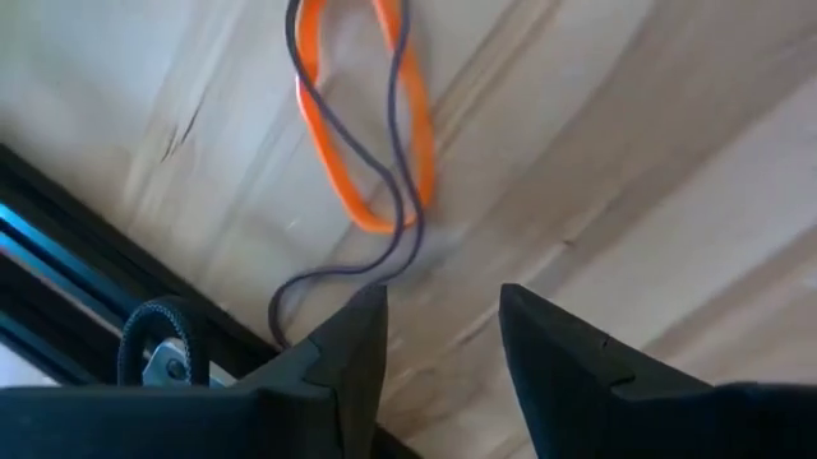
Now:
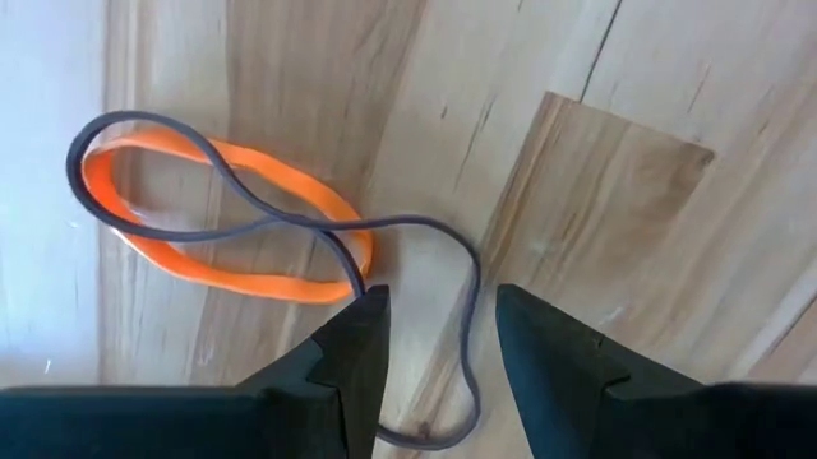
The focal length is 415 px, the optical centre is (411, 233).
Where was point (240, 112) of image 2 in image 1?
[626, 71]
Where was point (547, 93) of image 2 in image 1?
out of view
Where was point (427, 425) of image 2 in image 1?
hidden
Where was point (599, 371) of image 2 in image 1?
on the gripper
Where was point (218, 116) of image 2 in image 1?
[603, 67]
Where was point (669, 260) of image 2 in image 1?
out of view
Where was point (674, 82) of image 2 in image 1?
out of view
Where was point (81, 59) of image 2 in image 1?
out of view
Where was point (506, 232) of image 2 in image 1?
[792, 263]
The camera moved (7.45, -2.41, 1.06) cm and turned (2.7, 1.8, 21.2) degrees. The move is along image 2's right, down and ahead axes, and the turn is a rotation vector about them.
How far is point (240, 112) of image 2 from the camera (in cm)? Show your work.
In image 1: (626, 71)
Lens distortion: small
Without the rotation = (626, 71) rotated by (-2.7, -1.8, -21.2) degrees = (539, 33)
Parallax in x = 539 - 240 = 299 px
Pixels from centre = 539 - 411 = 128 px
Depth = (focal length * move right - pixels from centre * move ahead) / parallax = (415 * 7.45 - 128 * 1.06) / 299 = (3091.75 - 135.68) / 299 = 2956.07 / 299 = 9.9 cm
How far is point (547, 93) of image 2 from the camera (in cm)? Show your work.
In image 1: out of view, so can't triangulate
Depth by eye ~ 9.3 cm
